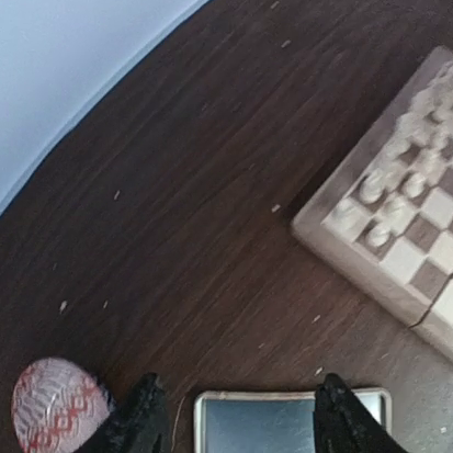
### Which one's closer to the fingers, the pink patterned bowl located at (54, 409) or the silver tray located at (287, 427)?
the silver tray

### Is the board located at (448, 267) right of the gripper or left of it?
right

### What's the along-axis gap between the gripper tips and the board located at (448, 267)?
17.1 cm

